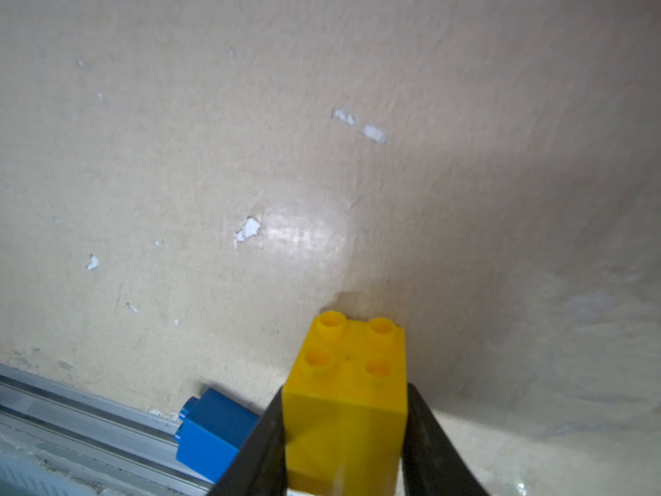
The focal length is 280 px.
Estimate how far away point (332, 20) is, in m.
0.071
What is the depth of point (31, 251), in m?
0.128
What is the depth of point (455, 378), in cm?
9.9
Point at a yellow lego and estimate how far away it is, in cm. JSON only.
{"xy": [345, 389], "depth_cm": 7.3}
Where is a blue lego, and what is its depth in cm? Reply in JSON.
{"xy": [215, 429], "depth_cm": 11.7}
